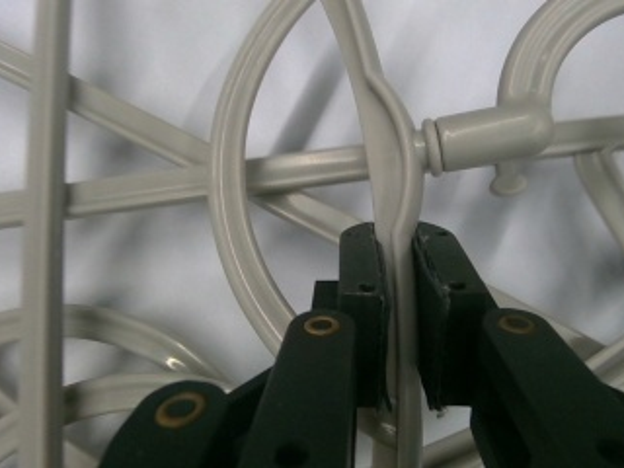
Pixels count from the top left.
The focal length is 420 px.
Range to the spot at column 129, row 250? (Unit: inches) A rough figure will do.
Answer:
6
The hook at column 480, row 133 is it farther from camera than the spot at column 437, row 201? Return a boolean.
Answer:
False
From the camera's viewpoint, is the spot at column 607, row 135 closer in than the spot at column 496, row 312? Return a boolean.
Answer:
False
